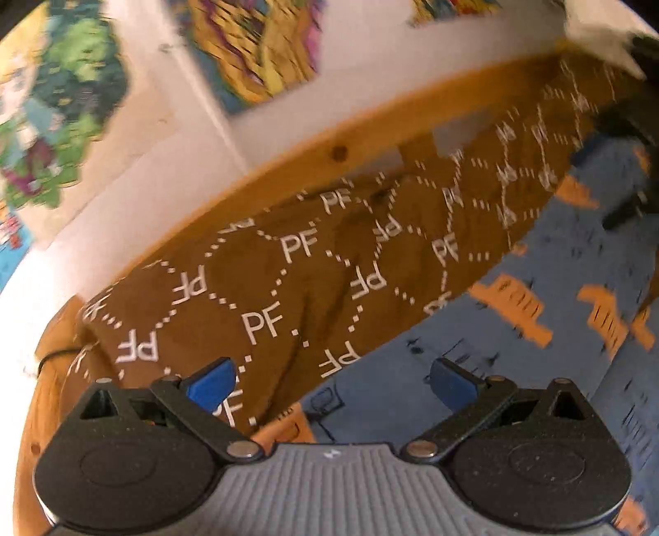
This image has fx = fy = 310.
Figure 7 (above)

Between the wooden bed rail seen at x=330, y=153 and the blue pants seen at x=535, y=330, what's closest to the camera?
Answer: The blue pants, I think.
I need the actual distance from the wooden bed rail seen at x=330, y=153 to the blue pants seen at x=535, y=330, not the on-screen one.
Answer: Looks like 27.9 cm.
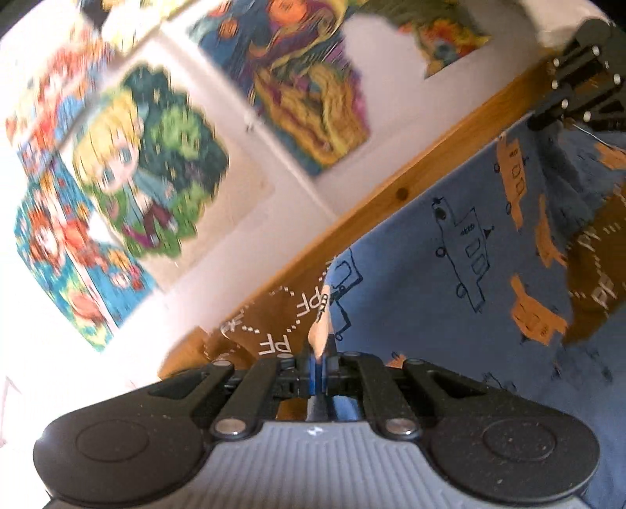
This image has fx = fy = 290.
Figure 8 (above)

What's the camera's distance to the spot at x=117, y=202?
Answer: It's 41.3 cm away.
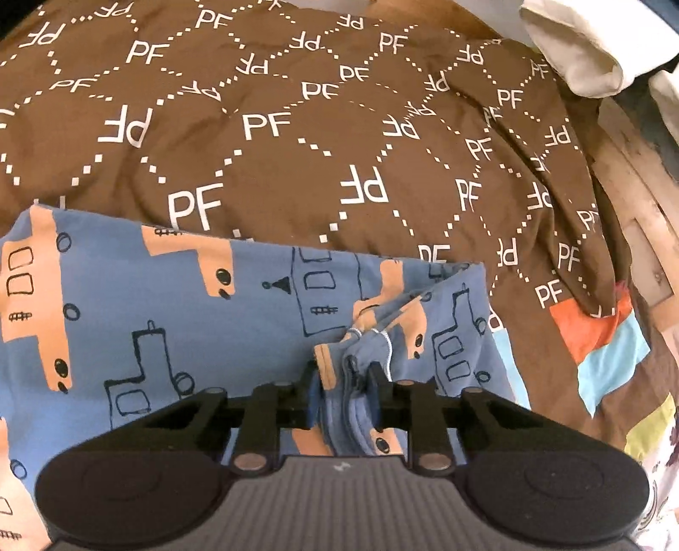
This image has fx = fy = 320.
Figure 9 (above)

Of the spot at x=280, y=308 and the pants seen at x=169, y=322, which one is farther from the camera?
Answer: The spot at x=280, y=308 sits farther back.
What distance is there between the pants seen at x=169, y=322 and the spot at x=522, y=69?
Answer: 43.4 cm or so.
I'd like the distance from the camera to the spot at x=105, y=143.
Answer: Approximately 12.2 cm.
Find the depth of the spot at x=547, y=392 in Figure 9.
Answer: Approximately 23.0 cm.
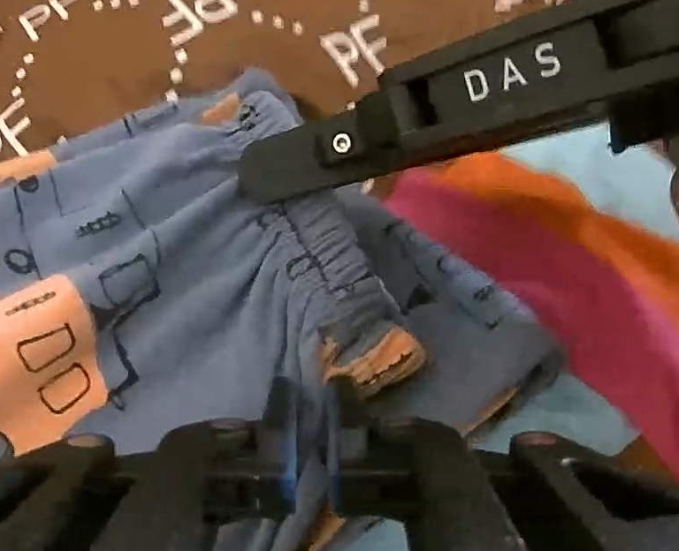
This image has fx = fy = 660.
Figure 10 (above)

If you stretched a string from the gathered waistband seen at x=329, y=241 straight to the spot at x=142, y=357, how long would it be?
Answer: Roughly 6.4 cm in a straight line.
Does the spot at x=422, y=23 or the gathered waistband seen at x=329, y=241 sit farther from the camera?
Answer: That's the spot at x=422, y=23.
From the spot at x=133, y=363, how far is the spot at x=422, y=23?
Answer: Approximately 20.4 cm.
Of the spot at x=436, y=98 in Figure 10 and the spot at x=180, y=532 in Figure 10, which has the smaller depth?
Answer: Pretty sure it's the spot at x=180, y=532 in Figure 10.
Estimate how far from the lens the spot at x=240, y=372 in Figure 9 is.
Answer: The camera is 14.0 cm from the spot at x=240, y=372 in Figure 9.
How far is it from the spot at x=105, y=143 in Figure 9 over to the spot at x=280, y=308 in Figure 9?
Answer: 13.8 cm or so.
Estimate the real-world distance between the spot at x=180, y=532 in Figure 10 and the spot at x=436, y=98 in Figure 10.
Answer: 8.0 cm
